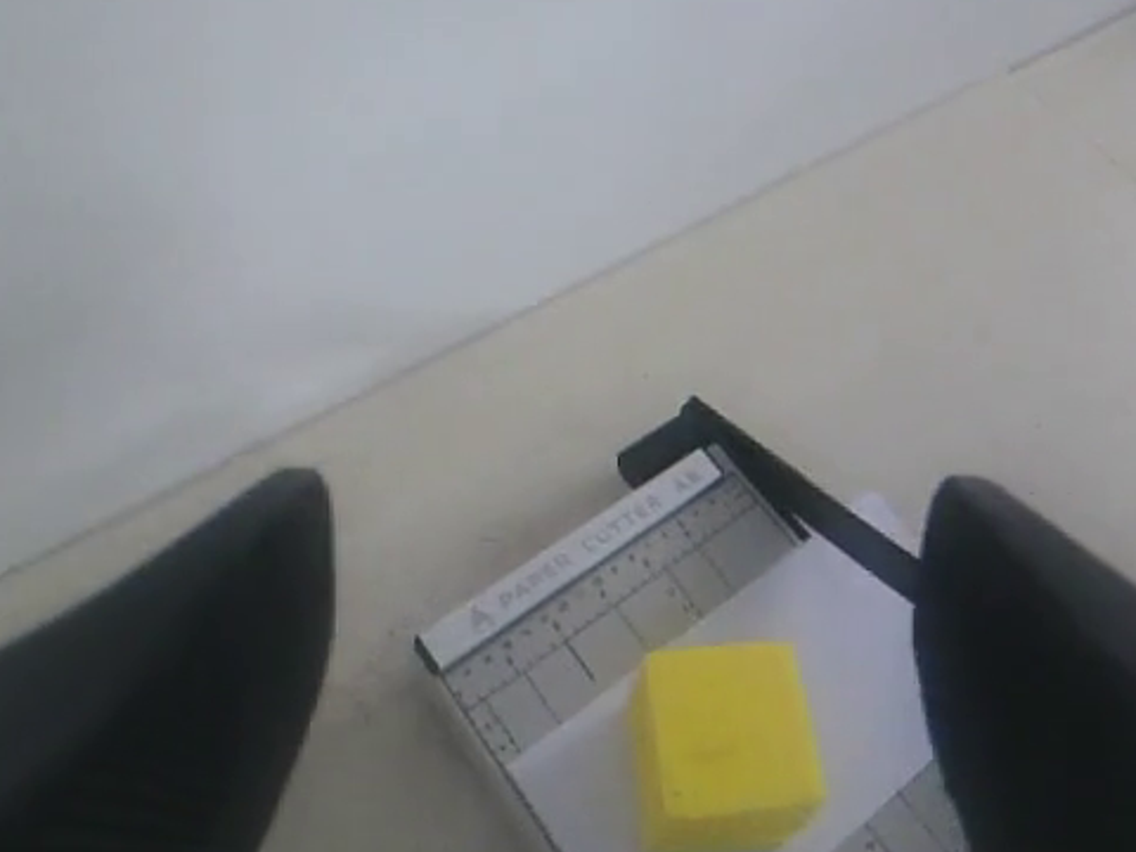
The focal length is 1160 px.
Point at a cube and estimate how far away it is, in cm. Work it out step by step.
Location: (723, 727)
Edge pixels: (719, 647), (736, 848)
Apparent size = √((736 - 719)² + (848 - 647)²) = 202 px
Real size ≈ 7.6 cm
Depth = focal length · real size / apparent size = 1160 · 7.6 / 202 = 43.6 cm
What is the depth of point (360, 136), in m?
0.470
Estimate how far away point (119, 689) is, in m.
0.071
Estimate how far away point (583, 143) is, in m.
0.573
